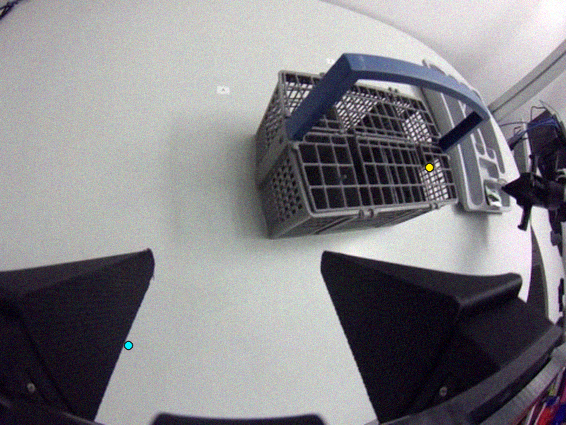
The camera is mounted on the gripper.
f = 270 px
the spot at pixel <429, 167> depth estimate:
28.6cm
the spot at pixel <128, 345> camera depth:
22.8cm
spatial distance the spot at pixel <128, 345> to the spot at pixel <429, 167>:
39.7cm
